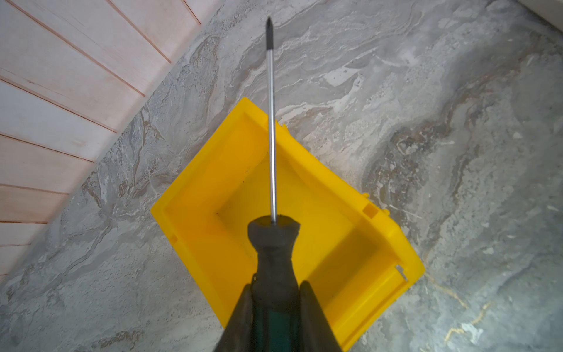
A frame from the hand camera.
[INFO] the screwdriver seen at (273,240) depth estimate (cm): 7.9
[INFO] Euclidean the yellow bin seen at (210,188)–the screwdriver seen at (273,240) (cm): 13.0
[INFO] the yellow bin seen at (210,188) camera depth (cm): 19.2
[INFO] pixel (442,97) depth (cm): 18.9
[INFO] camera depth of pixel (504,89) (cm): 17.6
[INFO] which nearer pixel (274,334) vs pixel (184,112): pixel (274,334)
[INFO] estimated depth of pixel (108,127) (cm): 33.1
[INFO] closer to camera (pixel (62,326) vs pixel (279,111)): pixel (279,111)
